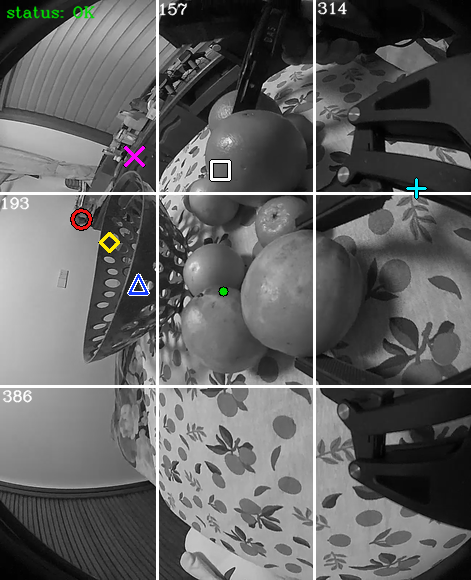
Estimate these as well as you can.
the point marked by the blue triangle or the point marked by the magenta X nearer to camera the point marked by the blue triangle
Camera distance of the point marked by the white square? 13.5 centimeters
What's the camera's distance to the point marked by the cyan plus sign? 4.3 centimeters
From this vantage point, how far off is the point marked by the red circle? 171.6 centimeters
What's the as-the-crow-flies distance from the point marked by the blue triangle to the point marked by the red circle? 227.4 centimeters
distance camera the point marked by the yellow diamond 32.3 centimeters
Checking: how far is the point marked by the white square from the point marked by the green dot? 8.3 centimeters
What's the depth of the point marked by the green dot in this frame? 13.9 centimeters
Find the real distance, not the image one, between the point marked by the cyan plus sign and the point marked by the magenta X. 165.8 centimeters
